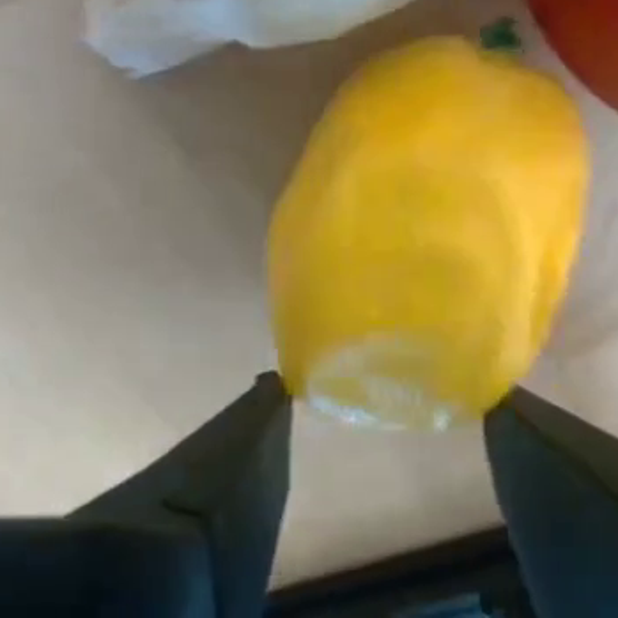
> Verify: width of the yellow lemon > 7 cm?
nope
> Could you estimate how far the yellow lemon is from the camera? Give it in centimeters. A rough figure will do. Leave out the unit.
8
